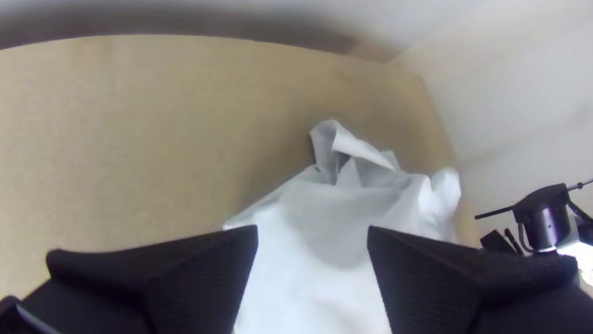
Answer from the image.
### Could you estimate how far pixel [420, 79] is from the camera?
555 mm.

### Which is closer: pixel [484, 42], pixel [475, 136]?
Pixel [484, 42].

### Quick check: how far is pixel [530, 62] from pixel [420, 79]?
1014 mm.

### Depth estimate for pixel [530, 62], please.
933 mm.

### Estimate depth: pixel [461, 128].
1368 mm.

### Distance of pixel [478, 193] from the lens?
1419 mm.

